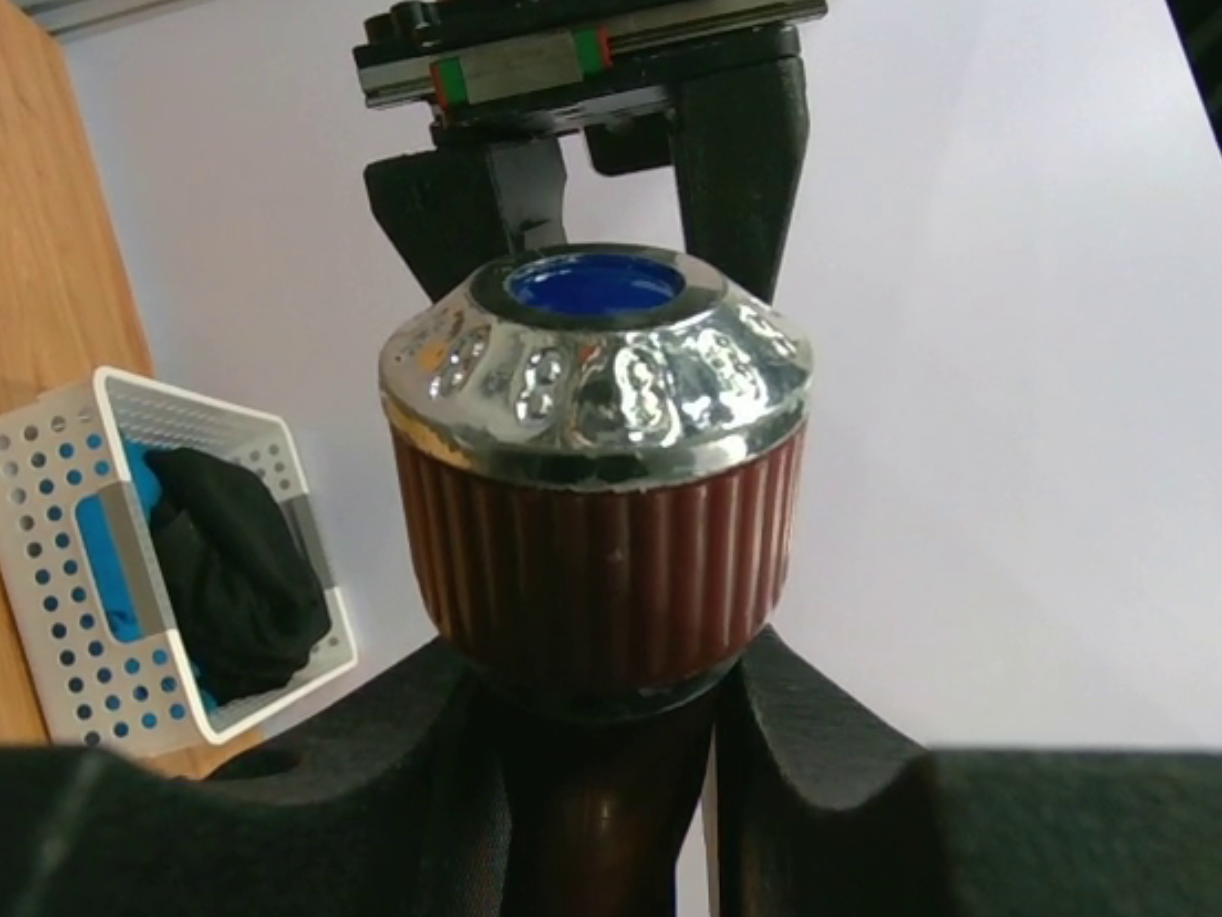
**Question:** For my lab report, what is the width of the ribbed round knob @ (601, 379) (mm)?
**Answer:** Close to 33 millimeters.

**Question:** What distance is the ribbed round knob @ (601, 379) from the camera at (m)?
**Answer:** About 0.073 meters.

